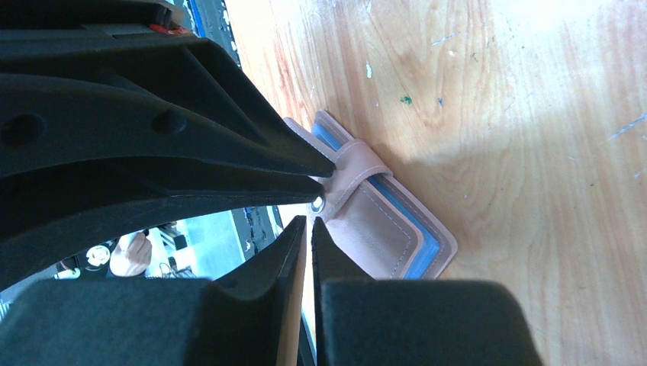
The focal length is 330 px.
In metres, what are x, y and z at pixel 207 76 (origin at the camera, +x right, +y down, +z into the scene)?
(-0.043, -0.040, 0.124)

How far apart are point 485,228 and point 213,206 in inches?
4.07

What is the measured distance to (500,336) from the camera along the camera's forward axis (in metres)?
0.03

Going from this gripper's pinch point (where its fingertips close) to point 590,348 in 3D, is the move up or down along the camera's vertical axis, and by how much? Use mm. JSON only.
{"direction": "down", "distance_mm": 33}

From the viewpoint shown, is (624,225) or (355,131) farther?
(355,131)

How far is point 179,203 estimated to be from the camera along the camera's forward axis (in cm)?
11.6

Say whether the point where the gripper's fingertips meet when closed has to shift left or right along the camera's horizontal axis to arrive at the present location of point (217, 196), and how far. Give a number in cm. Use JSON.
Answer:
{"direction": "left", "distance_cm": 3.3}

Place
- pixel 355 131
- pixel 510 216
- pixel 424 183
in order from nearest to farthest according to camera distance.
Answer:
pixel 510 216 → pixel 424 183 → pixel 355 131

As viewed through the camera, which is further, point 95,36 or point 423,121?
point 423,121

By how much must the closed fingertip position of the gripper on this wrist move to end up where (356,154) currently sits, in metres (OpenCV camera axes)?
(0.022, -0.032, 0.001)

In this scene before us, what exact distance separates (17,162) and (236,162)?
0.192 feet

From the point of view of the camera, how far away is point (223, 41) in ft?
0.92

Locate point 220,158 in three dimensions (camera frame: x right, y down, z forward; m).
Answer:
(-0.034, -0.008, 0.111)

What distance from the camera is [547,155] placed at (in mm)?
99

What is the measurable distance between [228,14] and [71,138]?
0.726ft

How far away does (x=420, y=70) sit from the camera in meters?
0.13

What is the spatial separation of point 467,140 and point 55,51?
0.405 ft

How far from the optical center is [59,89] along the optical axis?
0.07 meters

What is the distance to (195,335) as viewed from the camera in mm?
38

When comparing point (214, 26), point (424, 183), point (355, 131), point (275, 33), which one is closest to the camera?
point (424, 183)

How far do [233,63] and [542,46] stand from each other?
116 mm

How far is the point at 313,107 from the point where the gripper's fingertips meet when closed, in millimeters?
78

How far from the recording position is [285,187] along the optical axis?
14.4cm

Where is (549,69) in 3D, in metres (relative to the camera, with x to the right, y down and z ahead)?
(0.065, -0.032, 0.093)

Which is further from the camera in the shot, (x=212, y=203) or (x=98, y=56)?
(x=212, y=203)

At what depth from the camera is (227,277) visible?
0.08m

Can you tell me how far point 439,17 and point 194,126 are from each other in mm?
92
